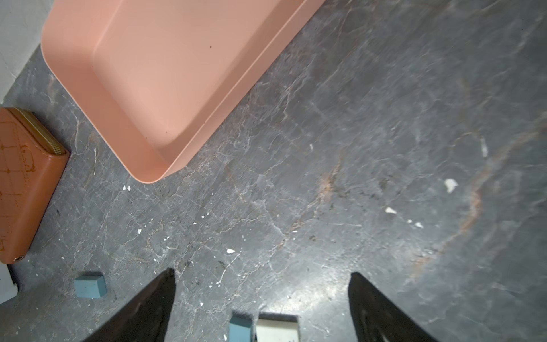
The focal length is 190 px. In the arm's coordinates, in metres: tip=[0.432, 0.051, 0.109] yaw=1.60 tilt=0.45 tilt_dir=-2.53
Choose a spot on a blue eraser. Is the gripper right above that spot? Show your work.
Blue eraser: pixel (240, 330)
Spot straight below the gripper: (291, 214)
Offset right in the image ~ -0.053 m
Offset up in the image ~ -0.126 m
Image right, in the arm's axes = (cos(yaw), sin(yaw)) = (cos(1.60), sin(1.60)) = (-0.029, 1.000)
Image up, in the arm's axes = (-sin(yaw), cos(yaw)) = (-1.000, -0.029)
Move = offset right * image right + offset up * image up = -0.053 * (-0.029, 1.000) + (-0.126) * (-1.000, -0.029) = (0.128, -0.049) m
Goal = tip + move = (0.432, 0.051) + (0.128, -0.049) = (0.560, 0.002) m
Length of the move = sqrt(0.128**2 + (-0.049)**2) = 0.137 m
Lined up (within 0.02 m)? 0.137 >= 0.02, so no
